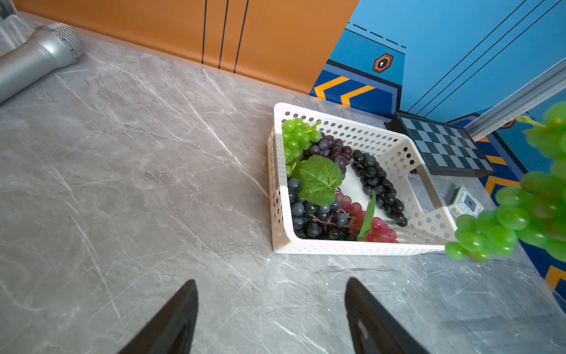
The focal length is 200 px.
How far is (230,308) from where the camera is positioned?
236mm

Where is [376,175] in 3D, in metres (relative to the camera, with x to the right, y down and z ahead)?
(0.180, -0.004, 0.405)

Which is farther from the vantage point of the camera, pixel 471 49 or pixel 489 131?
pixel 489 131

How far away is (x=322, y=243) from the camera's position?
229mm

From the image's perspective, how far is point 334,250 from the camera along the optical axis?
292 millimetres

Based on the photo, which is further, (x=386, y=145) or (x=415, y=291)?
(x=386, y=145)

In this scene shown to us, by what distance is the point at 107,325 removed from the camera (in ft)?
0.627

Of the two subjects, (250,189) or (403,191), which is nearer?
(250,189)

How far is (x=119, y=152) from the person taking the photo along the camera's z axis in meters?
0.271

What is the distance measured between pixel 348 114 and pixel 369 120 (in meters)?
0.064

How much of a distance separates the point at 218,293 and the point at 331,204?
178mm

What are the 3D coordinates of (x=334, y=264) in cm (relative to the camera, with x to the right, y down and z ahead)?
(7.8, 12.4, 31.5)

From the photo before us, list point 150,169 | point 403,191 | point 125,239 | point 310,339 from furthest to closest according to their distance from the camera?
point 403,191, point 150,169, point 310,339, point 125,239

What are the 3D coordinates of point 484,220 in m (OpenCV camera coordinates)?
(0.165, 0.033, 0.175)

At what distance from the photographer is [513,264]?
480mm

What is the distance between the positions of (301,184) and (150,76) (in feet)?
1.079

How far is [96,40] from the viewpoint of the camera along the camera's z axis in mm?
350

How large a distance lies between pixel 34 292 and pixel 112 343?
8.7 cm

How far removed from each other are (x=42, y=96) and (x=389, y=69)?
67.8cm

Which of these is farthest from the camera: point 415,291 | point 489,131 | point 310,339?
point 489,131

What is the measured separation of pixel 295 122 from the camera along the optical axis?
1.103 ft

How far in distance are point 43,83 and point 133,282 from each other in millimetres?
307

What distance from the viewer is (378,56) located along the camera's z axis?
0.494 m
